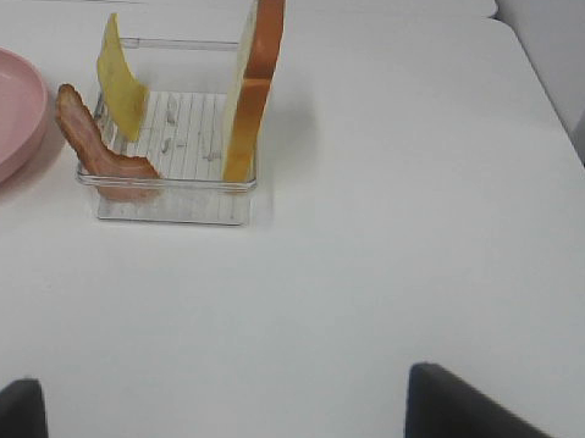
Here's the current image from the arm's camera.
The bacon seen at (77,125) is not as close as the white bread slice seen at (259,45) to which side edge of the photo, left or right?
Right.
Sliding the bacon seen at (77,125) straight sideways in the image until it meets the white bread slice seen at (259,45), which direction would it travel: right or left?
Right.
